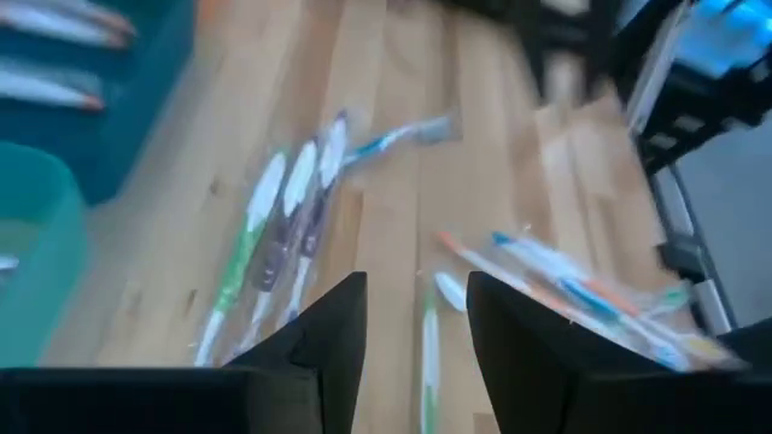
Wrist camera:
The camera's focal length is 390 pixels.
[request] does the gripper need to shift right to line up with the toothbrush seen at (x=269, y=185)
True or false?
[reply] False.
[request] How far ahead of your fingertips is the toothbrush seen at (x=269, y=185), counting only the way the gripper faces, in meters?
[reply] 0.152 m.
